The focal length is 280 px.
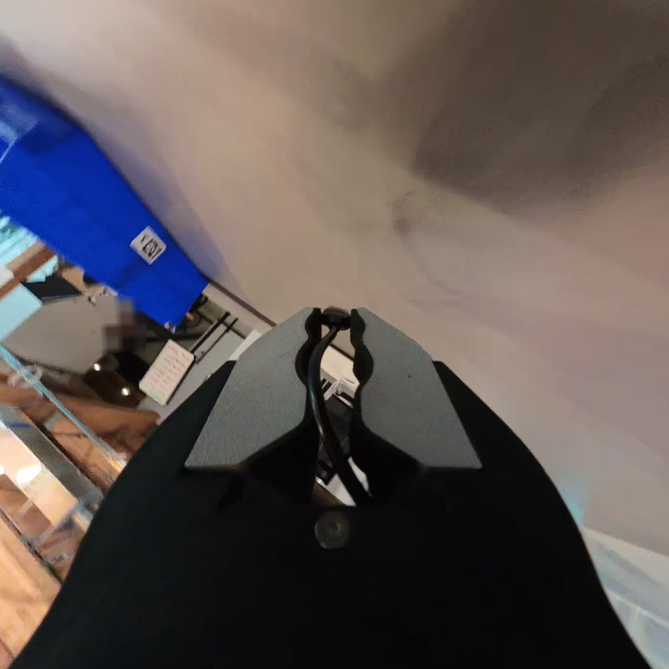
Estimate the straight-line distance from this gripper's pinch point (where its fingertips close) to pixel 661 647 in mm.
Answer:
352

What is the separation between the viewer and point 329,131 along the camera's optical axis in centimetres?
10.8

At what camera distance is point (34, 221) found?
0.255 m

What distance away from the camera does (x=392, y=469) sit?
0.217ft

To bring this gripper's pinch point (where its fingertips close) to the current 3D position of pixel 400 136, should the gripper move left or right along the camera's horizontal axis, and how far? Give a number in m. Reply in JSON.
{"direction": "right", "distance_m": 0.021}

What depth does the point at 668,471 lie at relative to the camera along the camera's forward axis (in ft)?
0.489

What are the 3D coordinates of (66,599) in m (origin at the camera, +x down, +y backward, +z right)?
(0.042, -0.044, -0.042)

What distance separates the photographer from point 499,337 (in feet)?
0.471

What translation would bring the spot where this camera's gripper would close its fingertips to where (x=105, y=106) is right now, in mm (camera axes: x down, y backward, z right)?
(-153, -58, -165)

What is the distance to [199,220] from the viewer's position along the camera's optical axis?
27.4 centimetres

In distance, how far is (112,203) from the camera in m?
0.307

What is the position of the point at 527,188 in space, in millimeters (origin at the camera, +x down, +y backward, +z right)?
(-43, -82, 57)

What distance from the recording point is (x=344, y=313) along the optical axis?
133mm

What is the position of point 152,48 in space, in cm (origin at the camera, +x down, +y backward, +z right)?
(-13.0, -12.8, -8.3)

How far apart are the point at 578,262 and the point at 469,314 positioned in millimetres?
56

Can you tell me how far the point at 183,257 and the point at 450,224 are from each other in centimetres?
42.8

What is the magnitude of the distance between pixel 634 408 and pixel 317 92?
18.7 cm

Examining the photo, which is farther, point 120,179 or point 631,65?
point 120,179

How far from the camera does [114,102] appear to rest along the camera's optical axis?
0.188 m

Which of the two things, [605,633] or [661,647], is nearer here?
[605,633]

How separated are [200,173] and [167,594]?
0.744ft

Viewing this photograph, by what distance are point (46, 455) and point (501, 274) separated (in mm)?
4306

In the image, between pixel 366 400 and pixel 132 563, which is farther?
pixel 366 400

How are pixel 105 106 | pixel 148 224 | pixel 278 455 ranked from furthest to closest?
pixel 148 224 > pixel 105 106 > pixel 278 455

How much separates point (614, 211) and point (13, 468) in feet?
14.419

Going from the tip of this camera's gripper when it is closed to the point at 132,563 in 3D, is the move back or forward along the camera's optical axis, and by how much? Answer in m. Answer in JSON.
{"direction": "back", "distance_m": 0.095}

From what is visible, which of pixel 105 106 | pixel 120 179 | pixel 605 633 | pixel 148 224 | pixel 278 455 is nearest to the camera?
pixel 605 633
